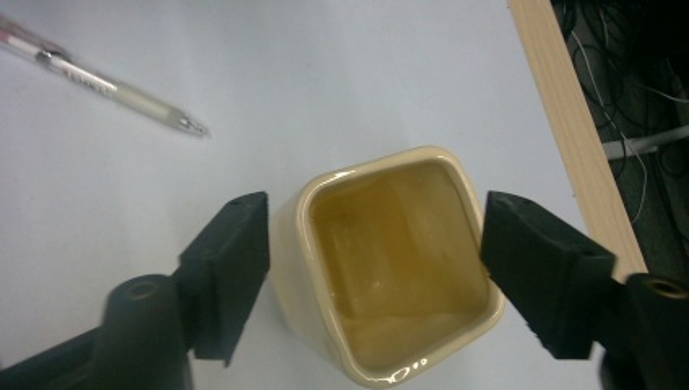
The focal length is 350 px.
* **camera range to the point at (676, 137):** 1248 millimeters
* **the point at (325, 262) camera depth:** 237 millimeters
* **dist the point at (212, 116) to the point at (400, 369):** 191 millimeters
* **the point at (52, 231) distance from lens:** 190 millimeters
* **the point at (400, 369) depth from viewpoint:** 127 millimeters
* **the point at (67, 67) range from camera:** 207 millimeters
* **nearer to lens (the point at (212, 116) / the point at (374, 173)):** the point at (374, 173)
